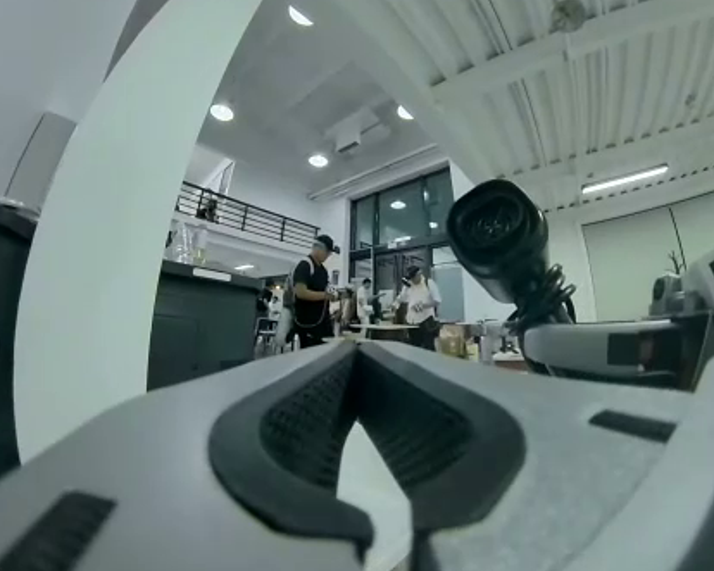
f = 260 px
(1) What's the camera's distance to the surface at (521, 64)?
Solution: 3.7 feet
(2) I'd like the distance from the camera to the surface at (373, 154).
Solution: 20.0 feet
(3) Which is the more distant of the surface at (438, 73) and the surface at (450, 271)?
Solution: the surface at (450, 271)
(4) Find the depth of the surface at (426, 235).
Solution: 19.3 feet
(5) depth check: the surface at (587, 185) beyond the surface at (473, 321)? Reply YES or NO.
Solution: NO
(6) I need the actual distance from the surface at (521, 64) to the surface at (450, 271), not the on-screen one.
Solution: 15.2 feet
(7) How far are the surface at (426, 235) and the surface at (373, 154) from each other?
Solution: 8.3 feet
